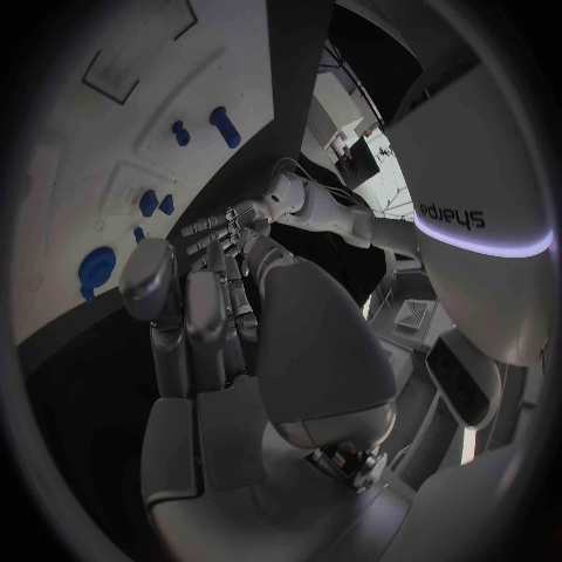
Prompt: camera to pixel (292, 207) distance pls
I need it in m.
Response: ~0.377 meters

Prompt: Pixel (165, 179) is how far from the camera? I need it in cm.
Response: ~15.7 centimeters

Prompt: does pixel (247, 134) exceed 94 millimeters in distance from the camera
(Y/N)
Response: Y

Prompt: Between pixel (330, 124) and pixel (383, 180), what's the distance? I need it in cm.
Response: ~264.7 centimeters

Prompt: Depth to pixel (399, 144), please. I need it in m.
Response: ~0.146 meters

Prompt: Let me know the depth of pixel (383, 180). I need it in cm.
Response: ~281.1 centimeters

